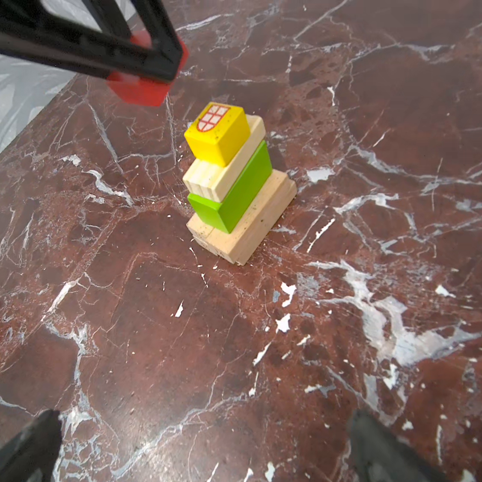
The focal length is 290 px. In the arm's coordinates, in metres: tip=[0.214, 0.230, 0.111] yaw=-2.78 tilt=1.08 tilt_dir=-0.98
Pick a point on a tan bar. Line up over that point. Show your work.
Tan bar: at (249, 236)
Spot straight below the gripper: (265, 437)
Offset right in the image ≈ 0.008 m, ignoring height (the point only appears left of the landing spot because of the viewpoint)
Offset up in the image ≈ 0.123 m
Image right, in the arm's axes = (cos(yaw), sin(yaw)) = (cos(-2.78), sin(-2.78)) = (-0.935, -0.354)
Image up, in the arm's axes = (-sin(yaw), cos(yaw)) = (0.354, -0.935)
Move = offset right · image right + offset up · image up = 0.008 · (-0.935, -0.354) + 0.123 · (0.354, -0.935) = (0.036, -0.118) m
Target = tip + move = (0.214, 0.230) + (0.036, -0.118) = (0.250, 0.112) m
Length of the move = √(0.036² + (-0.118)²) = 0.123 m
Already lined up (within 0.02 m)? 0.123 ≥ 0.02, so no
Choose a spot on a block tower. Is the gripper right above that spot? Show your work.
Block tower: at (234, 187)
Spot straight below the gripper: (265, 437)
Offset right in the image ≈ 0.010 m, ignoring height (the point only appears left of the landing spot because of the viewpoint)
Offset up in the image ≈ 0.135 m
Image right, in the arm's axes = (cos(yaw), sin(yaw)) = (cos(-2.78), sin(-2.78)) = (-0.935, -0.354)
Image up, in the arm's axes = (-sin(yaw), cos(yaw)) = (0.354, -0.935)
Move = offset right · image right + offset up · image up = 0.010 · (-0.935, -0.354) + 0.135 · (0.354, -0.935) = (0.038, -0.130) m
Target = tip + move = (0.214, 0.230) + (0.038, -0.130) = (0.252, 0.100) m
Length of the move = √(0.038² + (-0.130)²) = 0.135 m
Lined up (within 0.02 m)? 0.135 ≥ 0.02, so no
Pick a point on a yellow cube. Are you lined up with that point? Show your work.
Yellow cube: at (217, 133)
Spot straight below the gripper: (265, 437)
Offset right in the image ≈ 0.010 m, ignoring height (the point only appears left of the landing spot because of the viewpoint)
Offset up in the image ≈ 0.144 m
Image right, in the arm's axes = (cos(yaw), sin(yaw)) = (cos(-2.78), sin(-2.78)) = (-0.935, -0.354)
Image up, in the arm's axes = (-sin(yaw), cos(yaw)) = (0.354, -0.935)
Move = offset right · image right + offset up · image up = 0.010 · (-0.935, -0.354) + 0.144 · (0.354, -0.935) = (0.042, -0.138) m
Target = tip + move = (0.214, 0.230) + (0.042, -0.138) = (0.256, 0.092) m
Length of the move = √(0.042² + (-0.138)²) = 0.144 m
Lined up (within 0.02 m)? 0.144 ≥ 0.02, so no
